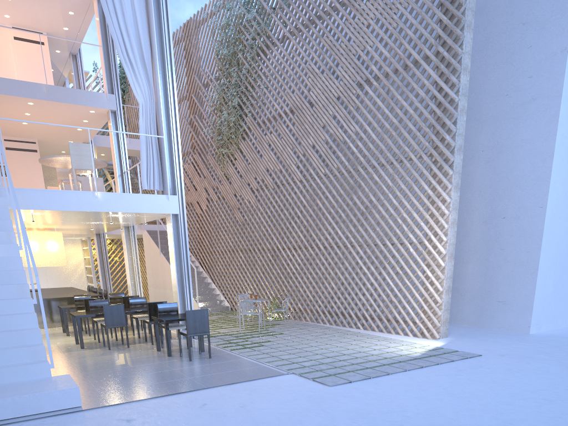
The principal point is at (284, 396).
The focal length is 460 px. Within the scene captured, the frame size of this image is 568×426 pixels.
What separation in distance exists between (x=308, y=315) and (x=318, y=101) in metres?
2.37

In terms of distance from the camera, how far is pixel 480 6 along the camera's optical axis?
4.53 metres

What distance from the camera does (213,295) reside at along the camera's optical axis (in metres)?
7.28

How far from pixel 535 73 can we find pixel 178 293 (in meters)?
3.93

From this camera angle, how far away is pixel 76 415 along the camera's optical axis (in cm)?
254

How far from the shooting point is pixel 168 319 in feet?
12.6

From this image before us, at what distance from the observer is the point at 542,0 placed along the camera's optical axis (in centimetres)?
406

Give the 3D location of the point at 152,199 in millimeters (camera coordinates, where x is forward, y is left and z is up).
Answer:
(4290, 1238, 1847)

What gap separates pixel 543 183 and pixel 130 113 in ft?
25.7

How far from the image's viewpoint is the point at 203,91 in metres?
6.64

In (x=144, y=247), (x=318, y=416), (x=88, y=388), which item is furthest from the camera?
(x=144, y=247)

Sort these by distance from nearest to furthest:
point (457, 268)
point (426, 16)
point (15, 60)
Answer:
point (426, 16), point (457, 268), point (15, 60)

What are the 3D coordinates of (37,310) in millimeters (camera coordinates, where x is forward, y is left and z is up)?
(5689, 3066, 1074)

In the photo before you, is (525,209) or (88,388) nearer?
(88,388)

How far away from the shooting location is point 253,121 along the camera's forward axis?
233 inches

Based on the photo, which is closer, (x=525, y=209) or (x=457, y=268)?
(x=525, y=209)

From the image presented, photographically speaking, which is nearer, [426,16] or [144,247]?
[426,16]

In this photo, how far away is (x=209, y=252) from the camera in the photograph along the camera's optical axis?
24.3 ft

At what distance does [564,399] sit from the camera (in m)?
2.62

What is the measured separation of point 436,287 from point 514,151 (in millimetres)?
1566

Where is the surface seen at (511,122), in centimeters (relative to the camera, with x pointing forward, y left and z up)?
(446, -223, 268)

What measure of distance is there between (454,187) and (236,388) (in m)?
2.85

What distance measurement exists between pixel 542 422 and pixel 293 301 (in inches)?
164
